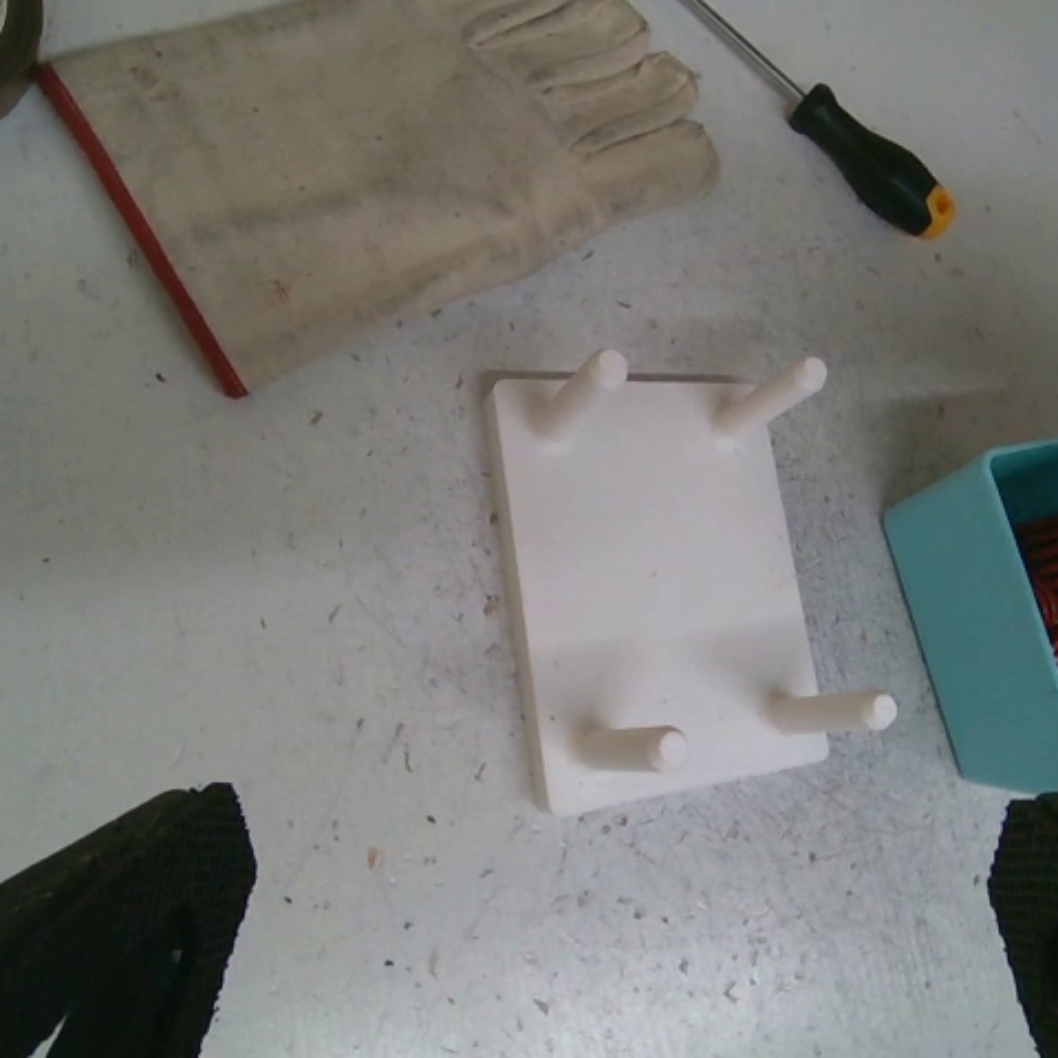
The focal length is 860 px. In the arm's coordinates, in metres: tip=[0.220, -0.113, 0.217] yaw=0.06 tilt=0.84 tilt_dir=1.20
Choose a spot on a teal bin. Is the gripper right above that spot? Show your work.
Teal bin: at (1015, 737)
Spot straight below the gripper: (367, 814)
Error right in the picture ≈ 0.238 m
Error up in the picture ≈ 0.026 m
Picture right, in the arm's axes = (cos(yaw), sin(yaw)) = (cos(0.06), sin(0.06)) = (0.998, 0.060)
Picture up, in the arm's axes = (-sin(yaw), cos(yaw)) = (-0.060, 0.998)
Move = error right * picture right + error up * picture up = 0.238 * (0.998, 0.060) + 0.026 * (-0.060, 0.998) = (0.236, 0.040) m
New position = tip + move = (0.220, -0.113) + (0.236, 0.040) = (0.456, -0.073) m
Length of the move = sqrt(0.236^2 + 0.040^2) = 0.239 m
Lined up (within 0.02 m)? 0.239 >= 0.02, so no
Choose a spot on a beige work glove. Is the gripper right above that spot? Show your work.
Beige work glove: at (325, 166)
Spot straight below the gripper: (367, 814)
Error right in the picture ≈ -0.036 m
Error up in the picture ≈ 0.224 m
Picture right, in the arm's axes = (cos(yaw), sin(yaw)) = (cos(0.06), sin(0.06)) = (0.998, 0.060)
Picture up, in the arm's axes = (-sin(yaw), cos(yaw)) = (-0.060, 0.998)
Move = error right * picture right + error up * picture up = -0.036 * (0.998, 0.060) + 0.224 * (-0.060, 0.998) = (-0.049, 0.221) m
New position = tip + move = (0.220, -0.113) + (-0.049, 0.221) = (0.171, 0.108) m
Length of the move = sqrt((-0.049)^2 + 0.221^2) = 0.226 m
Lined up (within 0.02 m)? 0.226 >= 0.02, so no
